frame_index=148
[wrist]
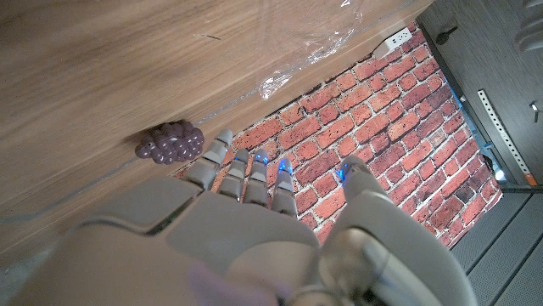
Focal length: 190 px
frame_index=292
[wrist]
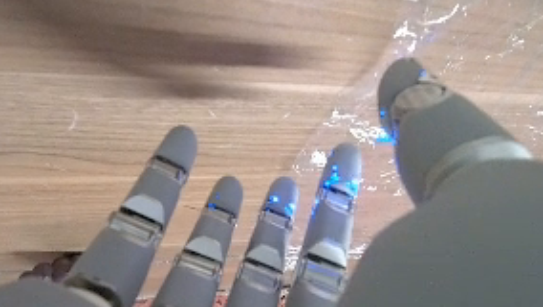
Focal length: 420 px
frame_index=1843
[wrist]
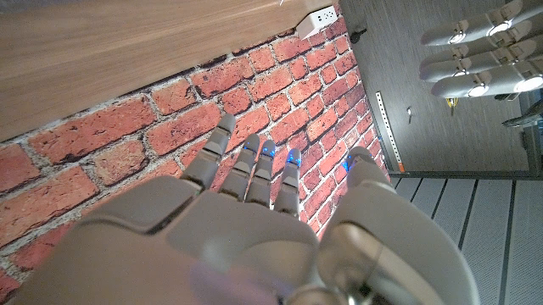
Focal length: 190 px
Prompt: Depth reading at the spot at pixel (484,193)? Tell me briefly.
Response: 136.3 cm from the camera.

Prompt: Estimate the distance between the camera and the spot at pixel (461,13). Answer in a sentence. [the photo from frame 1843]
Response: It's 123.2 cm away.

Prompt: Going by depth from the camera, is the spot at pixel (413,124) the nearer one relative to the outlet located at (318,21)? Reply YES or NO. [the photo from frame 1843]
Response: NO

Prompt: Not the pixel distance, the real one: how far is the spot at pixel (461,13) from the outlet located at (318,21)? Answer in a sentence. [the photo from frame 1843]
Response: I get 132.1 cm.

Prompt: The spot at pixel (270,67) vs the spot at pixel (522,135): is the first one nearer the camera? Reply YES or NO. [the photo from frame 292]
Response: YES

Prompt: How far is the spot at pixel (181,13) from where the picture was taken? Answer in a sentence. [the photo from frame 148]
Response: It's about 17.1 cm away.

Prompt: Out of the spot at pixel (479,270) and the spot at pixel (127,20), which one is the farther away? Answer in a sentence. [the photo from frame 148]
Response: The spot at pixel (479,270) is the farther one.

